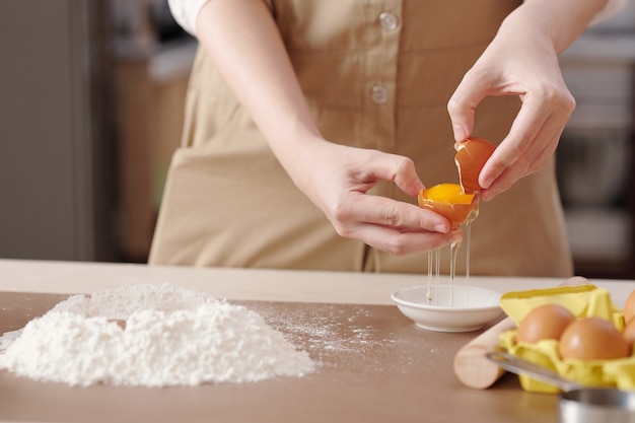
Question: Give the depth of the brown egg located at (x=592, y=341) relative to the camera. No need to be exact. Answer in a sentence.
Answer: The depth is 1080 mm.

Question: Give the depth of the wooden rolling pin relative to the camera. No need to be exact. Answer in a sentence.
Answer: The depth is 1128 mm.

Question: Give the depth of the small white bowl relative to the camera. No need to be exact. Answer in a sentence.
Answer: The depth is 1287 mm.

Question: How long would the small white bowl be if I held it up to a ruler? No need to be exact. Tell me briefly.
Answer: Probably 93 mm.

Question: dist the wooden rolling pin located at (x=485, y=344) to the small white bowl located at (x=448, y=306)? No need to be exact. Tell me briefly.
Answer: Best guess: 160 mm.

